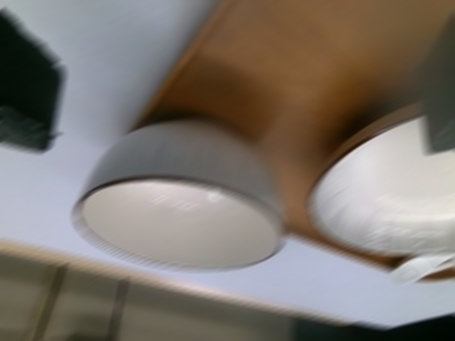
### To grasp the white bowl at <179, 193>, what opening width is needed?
Roughly 99 millimetres

